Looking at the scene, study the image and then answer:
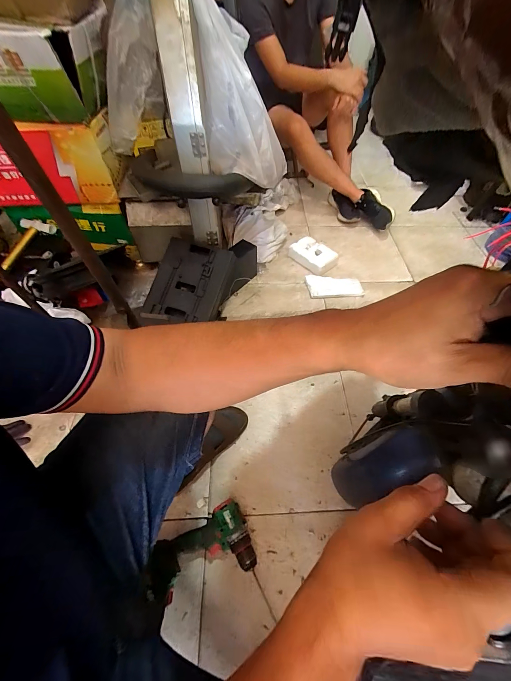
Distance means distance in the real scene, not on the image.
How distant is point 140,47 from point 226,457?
3.400 feet

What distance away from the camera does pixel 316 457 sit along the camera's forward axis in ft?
2.531

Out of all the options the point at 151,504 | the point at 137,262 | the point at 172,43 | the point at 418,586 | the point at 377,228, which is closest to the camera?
the point at 418,586

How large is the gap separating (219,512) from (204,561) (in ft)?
0.368

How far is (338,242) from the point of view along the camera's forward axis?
1.343 metres

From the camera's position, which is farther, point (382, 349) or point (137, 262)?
point (137, 262)

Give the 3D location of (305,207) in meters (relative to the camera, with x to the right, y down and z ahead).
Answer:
(0.259, -0.657, 1.401)

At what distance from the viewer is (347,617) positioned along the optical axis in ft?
0.584

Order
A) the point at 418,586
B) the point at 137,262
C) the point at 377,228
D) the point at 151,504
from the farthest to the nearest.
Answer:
1. the point at 377,228
2. the point at 137,262
3. the point at 151,504
4. the point at 418,586

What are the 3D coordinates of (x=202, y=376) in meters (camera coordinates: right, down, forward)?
(-0.046, 0.033, 0.262)

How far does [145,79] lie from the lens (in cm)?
68.4

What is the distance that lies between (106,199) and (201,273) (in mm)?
450

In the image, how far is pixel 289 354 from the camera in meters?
0.220

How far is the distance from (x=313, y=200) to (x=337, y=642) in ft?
5.364

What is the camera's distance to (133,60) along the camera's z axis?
0.681 m

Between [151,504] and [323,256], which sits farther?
[323,256]

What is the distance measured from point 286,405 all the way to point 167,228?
0.735m

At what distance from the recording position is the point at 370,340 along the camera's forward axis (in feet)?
0.600

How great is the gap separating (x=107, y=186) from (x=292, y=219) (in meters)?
0.801

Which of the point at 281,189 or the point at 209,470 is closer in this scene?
the point at 209,470

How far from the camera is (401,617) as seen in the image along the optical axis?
0.535ft

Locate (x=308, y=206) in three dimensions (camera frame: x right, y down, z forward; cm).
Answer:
(28.8, -69.7, 148.1)

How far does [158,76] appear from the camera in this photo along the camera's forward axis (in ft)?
2.471
